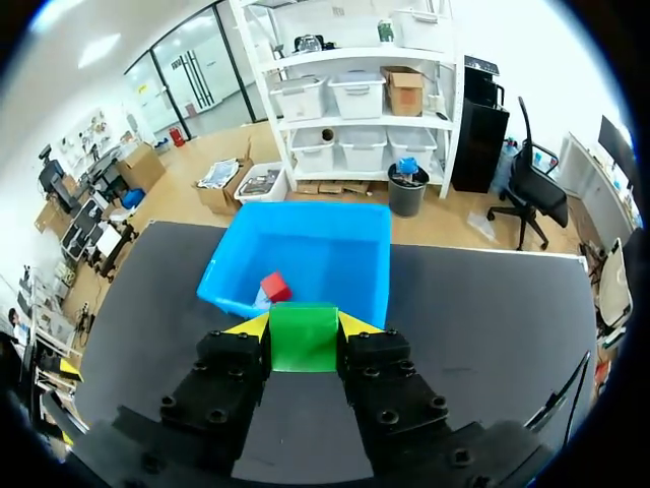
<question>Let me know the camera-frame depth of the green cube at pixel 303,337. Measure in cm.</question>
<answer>9.4 centimetres</answer>
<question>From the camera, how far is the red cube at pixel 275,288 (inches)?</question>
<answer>10.6 inches</answer>
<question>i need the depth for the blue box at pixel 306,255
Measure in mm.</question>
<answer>328 millimetres</answer>
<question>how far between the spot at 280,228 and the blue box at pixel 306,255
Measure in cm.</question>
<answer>6.2 centimetres</answer>
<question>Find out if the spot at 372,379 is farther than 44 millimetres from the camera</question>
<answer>Yes</answer>
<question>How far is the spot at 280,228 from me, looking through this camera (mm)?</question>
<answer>346 millimetres</answer>
